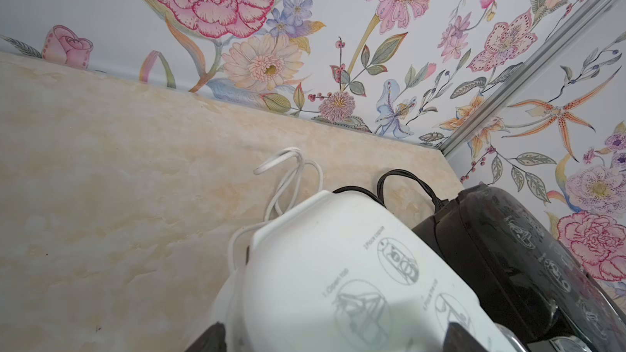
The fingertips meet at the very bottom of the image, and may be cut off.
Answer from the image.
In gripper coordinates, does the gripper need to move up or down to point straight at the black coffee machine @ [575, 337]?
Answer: Down.
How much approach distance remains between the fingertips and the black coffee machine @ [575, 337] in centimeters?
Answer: 4.2 cm.
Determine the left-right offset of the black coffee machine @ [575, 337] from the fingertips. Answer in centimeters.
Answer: Right: 14.6 cm.
